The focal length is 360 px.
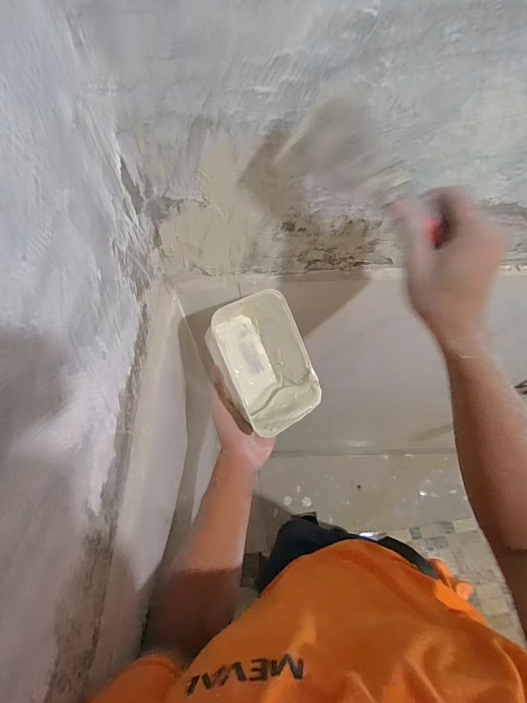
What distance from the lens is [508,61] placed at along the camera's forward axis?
0.28 metres

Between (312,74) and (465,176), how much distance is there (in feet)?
0.63

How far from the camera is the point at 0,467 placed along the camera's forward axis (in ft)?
0.64

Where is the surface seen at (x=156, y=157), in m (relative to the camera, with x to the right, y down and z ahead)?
(-0.101, -0.183, 0.340)

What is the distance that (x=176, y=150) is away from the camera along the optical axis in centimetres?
33.7

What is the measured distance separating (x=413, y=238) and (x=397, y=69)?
131mm

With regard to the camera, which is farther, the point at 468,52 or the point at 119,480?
the point at 119,480

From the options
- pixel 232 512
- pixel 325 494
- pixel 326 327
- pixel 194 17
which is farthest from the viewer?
pixel 326 327

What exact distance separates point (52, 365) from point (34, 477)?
0.234 feet

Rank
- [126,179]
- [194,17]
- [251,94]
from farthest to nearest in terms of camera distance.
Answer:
1. [126,179]
2. [251,94]
3. [194,17]

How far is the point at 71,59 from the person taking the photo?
25.5 cm

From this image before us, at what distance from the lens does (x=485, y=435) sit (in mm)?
357

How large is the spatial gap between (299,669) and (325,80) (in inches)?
17.44

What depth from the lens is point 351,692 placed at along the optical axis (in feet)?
0.77

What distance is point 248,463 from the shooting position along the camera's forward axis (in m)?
0.49

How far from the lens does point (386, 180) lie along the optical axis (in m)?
0.31

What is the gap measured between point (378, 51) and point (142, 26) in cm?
17.4

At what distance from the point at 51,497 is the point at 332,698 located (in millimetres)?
224

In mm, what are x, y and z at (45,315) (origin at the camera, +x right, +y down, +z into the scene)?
(-141, -23, 234)

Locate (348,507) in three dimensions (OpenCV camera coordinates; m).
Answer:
(0.326, 0.595, 1.383)

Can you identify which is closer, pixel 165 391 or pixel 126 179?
pixel 126 179

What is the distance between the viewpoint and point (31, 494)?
0.732ft

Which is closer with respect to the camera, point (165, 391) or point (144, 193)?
point (144, 193)
